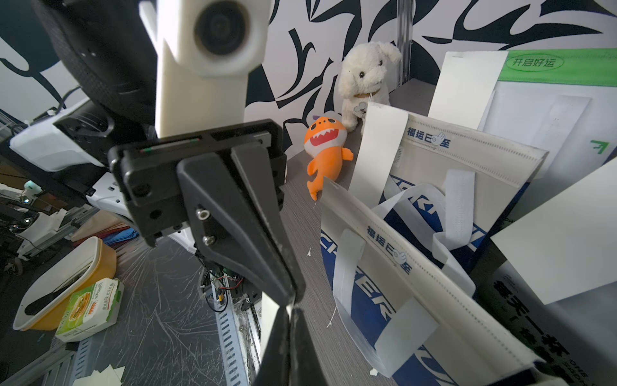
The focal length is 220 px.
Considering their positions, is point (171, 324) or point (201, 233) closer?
point (201, 233)

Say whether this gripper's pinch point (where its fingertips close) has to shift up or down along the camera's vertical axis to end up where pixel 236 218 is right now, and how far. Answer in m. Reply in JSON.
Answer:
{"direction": "up", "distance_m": 0.040}

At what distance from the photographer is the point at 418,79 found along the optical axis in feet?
2.490

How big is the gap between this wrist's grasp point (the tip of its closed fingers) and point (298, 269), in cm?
1.9

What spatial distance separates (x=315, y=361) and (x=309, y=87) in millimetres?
727

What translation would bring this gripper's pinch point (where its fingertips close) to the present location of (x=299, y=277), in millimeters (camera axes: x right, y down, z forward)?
(0, -15, 5)

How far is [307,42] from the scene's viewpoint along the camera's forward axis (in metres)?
0.613

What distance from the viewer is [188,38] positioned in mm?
78

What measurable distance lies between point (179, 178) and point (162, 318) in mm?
554

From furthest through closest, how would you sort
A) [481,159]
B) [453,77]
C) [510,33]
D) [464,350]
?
[510,33], [453,77], [481,159], [464,350]

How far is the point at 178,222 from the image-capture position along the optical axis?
141 millimetres

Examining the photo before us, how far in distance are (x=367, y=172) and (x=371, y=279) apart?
151mm

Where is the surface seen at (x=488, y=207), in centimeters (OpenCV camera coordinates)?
(20.2, 1.3, 22.7)

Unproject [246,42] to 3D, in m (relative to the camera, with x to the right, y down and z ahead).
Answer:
(-0.021, -0.059, 0.090)

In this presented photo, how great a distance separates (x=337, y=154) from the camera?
0.582m

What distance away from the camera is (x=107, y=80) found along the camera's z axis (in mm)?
141

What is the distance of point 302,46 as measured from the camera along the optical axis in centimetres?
61.4

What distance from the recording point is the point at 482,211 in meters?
0.232

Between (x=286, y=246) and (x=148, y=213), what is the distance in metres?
0.083

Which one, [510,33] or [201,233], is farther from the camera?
[510,33]

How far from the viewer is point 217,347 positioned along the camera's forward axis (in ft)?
1.420

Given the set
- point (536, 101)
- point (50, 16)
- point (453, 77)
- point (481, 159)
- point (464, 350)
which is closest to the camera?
point (50, 16)

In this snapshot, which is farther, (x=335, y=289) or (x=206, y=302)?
(x=206, y=302)

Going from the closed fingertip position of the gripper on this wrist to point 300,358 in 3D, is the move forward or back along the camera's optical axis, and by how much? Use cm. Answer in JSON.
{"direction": "back", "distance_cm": 3.0}

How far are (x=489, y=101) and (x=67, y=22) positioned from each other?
439mm

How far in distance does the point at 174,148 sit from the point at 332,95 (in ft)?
2.354

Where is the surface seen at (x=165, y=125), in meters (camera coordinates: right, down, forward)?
(-0.068, -0.033, 0.111)
